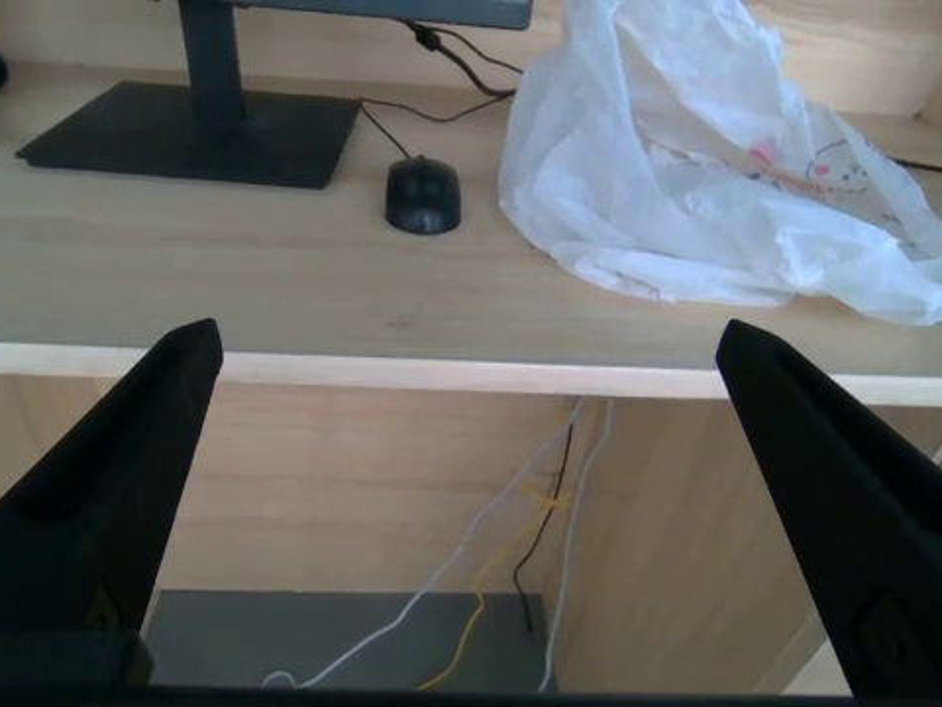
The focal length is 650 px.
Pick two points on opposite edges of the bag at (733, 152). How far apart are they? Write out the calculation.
Real span ~ 29.0 cm
Endpoints: (508, 131), (903, 169)
Apparent span = sqrt((903 - 508)**2 + (169 - 131)**2) = 397 px
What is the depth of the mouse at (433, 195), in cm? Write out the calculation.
Real span ~ 4.8 cm
Endpoints: (387, 195), (460, 195)
Apparent span = 460 - 387 = 73 px
Distance = focal length * real span / apparent span = 650 * 4.8 / 73 = 42.7 cm
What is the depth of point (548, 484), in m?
1.01
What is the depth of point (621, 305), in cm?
35.9
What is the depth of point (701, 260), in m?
0.35
